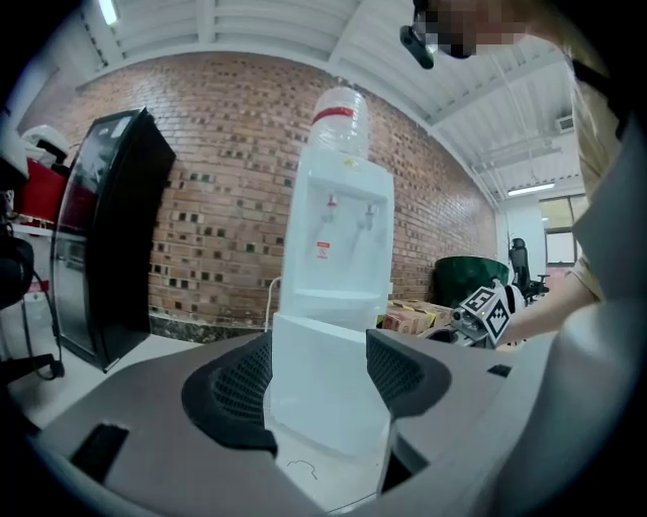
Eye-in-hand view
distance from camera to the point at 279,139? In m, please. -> 0.834 m.
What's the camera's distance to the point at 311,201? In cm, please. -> 37.1 cm.
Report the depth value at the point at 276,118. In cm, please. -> 81.7 cm.
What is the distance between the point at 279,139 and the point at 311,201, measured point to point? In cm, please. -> 82.2 cm.
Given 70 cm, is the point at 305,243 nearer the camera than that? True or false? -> True.
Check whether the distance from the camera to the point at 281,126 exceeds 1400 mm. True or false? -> False.
